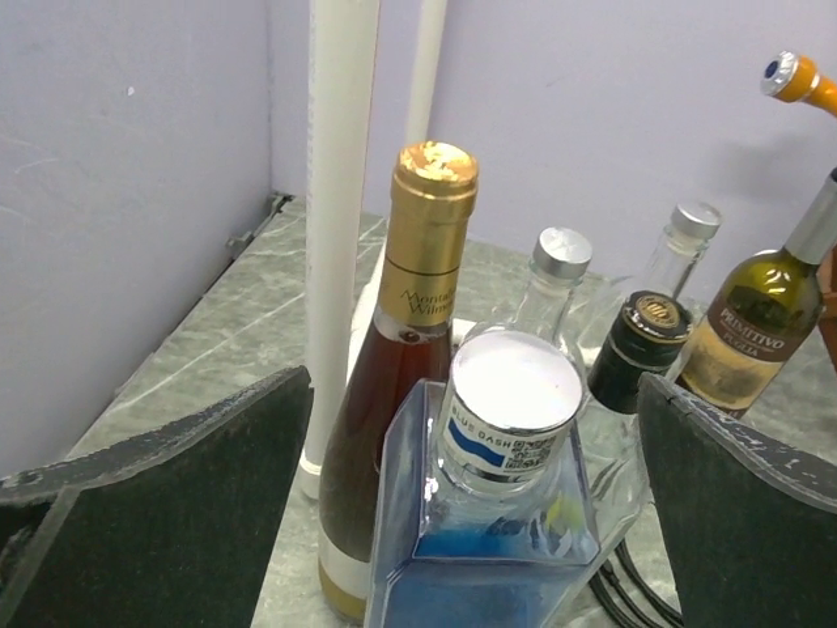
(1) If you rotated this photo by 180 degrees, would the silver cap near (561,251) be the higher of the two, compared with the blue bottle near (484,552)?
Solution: no
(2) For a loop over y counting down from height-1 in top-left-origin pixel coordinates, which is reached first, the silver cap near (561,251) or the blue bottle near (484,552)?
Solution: the blue bottle
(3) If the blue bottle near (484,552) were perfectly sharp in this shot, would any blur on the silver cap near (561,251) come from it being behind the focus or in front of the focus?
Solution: behind the focus
